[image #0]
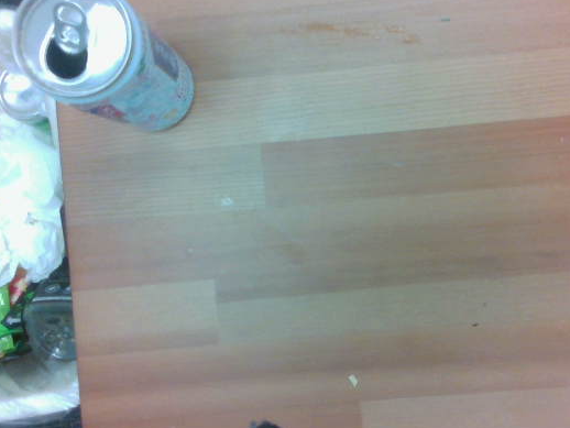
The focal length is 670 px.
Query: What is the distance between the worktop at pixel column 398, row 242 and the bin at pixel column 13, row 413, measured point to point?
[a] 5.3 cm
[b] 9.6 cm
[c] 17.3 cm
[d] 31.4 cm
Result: d
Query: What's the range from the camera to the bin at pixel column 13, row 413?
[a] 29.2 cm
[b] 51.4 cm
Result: b
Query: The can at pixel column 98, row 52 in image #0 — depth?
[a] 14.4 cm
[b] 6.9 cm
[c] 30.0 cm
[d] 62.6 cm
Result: c
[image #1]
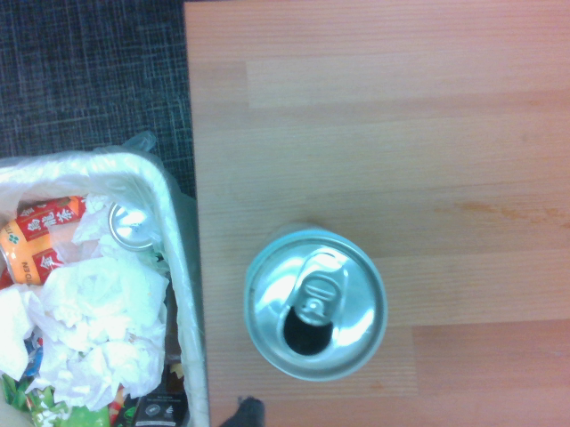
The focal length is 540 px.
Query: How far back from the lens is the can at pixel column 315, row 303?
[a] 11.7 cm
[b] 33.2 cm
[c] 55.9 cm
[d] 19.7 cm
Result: d
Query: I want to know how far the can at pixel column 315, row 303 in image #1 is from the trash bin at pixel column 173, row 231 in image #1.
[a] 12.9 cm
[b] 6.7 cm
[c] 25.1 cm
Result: c
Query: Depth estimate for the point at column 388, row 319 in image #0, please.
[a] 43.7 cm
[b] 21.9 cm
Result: a
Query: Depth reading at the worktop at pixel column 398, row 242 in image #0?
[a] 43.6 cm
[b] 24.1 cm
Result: a
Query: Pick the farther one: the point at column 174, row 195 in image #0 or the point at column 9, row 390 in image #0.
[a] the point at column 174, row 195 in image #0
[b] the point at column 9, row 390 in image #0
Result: b
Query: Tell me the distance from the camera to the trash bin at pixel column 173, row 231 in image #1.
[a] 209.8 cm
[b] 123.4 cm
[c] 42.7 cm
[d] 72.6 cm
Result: c
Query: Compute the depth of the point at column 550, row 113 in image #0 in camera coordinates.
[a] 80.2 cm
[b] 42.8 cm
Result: b
